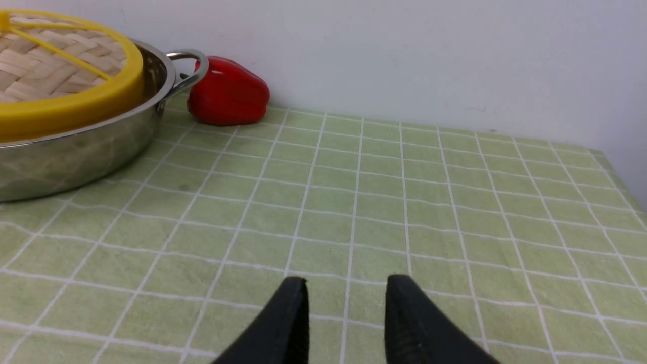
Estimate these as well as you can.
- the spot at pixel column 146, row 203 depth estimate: 405 millimetres
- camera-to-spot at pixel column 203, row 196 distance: 422 millimetres
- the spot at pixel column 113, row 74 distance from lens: 446 millimetres
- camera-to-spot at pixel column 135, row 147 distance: 435 millimetres
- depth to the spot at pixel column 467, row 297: 341 millimetres
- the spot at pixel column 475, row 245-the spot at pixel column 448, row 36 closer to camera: the spot at pixel column 475, row 245
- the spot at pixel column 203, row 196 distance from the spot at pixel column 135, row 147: 83 millimetres
